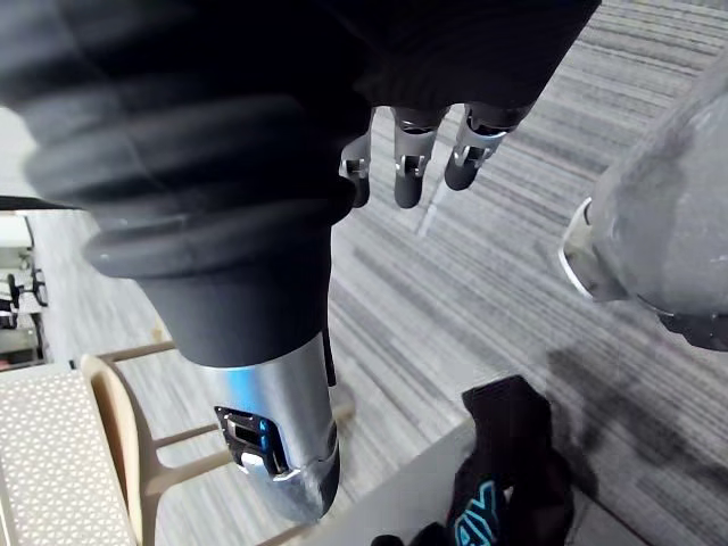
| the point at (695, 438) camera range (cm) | 37.6 |
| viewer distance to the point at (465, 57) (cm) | 6.4 |
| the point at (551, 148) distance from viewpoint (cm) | 45.4 |
